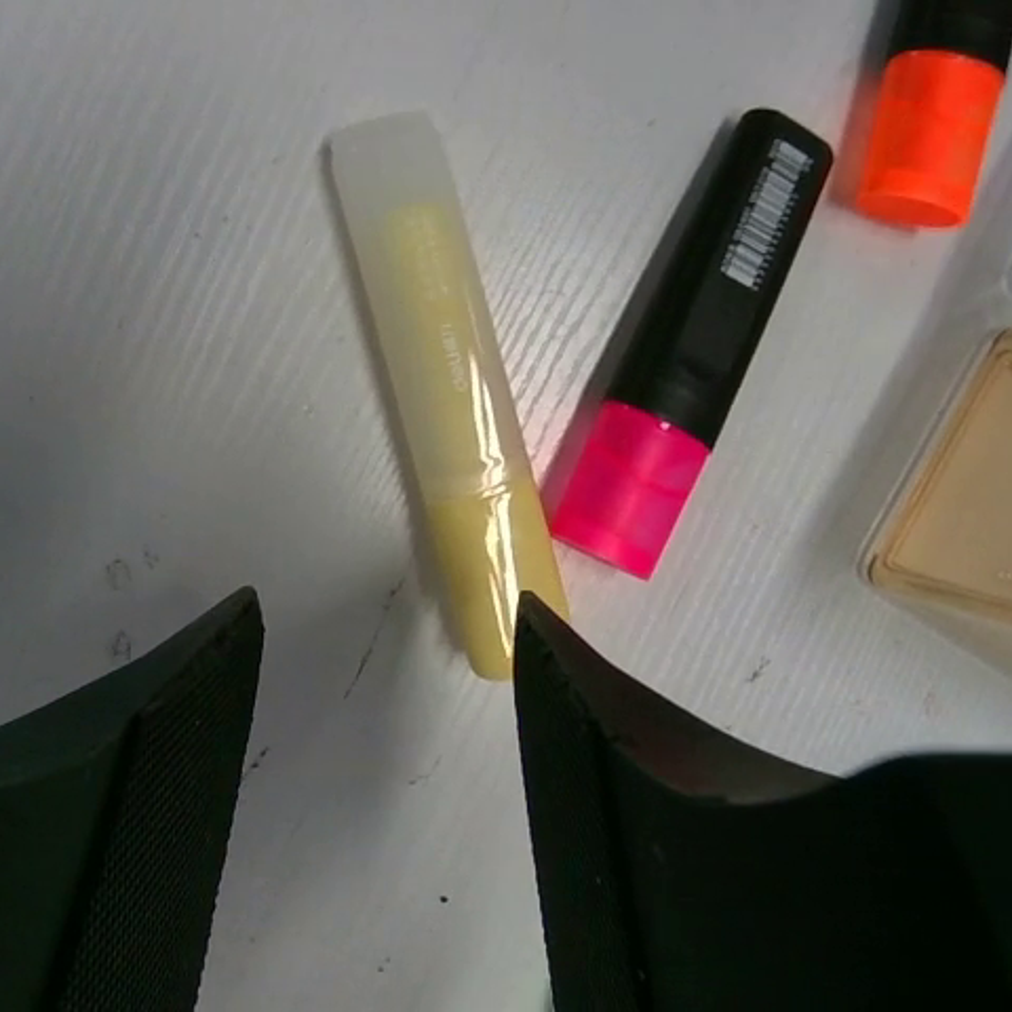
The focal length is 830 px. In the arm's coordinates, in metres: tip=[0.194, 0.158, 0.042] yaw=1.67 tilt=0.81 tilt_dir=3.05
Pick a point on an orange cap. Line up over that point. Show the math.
Orange cap: pixel (939, 95)
Spot straight below the gripper: (359, 577)
Offset right in the picture ≈ 0.124 m
Offset up in the picture ≈ 0.106 m
Picture right, in the arm's axes = (cos(yaw), sin(yaw)) = (cos(1.67), sin(1.67)) = (-0.099, 0.995)
Picture up, in the arm's axes = (-sin(yaw), cos(yaw)) = (-0.995, -0.099)
Move = offset right × picture right + offset up × picture up = 0.124 × (-0.099, 0.995) + 0.106 × (-0.995, -0.099) = (-0.118, 0.113) m
Target = tip + move = (0.194, 0.158) + (-0.118, 0.113) = (0.076, 0.271) m
Length of the move = √((-0.118)² + 0.113²) = 0.163 m
Lined up already (within 0.02 m)? 0.163 ≥ 0.02, so no
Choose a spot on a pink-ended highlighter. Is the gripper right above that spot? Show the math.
Pink-ended highlighter: pixel (673, 388)
Spot straight below the gripper: (359, 577)
Offset right in the picture ≈ 0.064 m
Offset up in the picture ≈ 0.042 m
Picture right, in the arm's axes = (cos(yaw), sin(yaw)) = (cos(1.67), sin(1.67)) = (-0.099, 0.995)
Picture up, in the arm's axes = (-sin(yaw), cos(yaw)) = (-0.995, -0.099)
Move = offset right × picture right + offset up × picture up = 0.064 × (-0.099, 0.995) + 0.042 × (-0.995, -0.099) = (-0.048, 0.060) m
Target = tip + move = (0.194, 0.158) + (-0.048, 0.060) = (0.146, 0.218) m
Length of the move = √((-0.048)² + 0.060²) = 0.077 m
Lined up (within 0.02 m)? 0.077 ≥ 0.02, so no
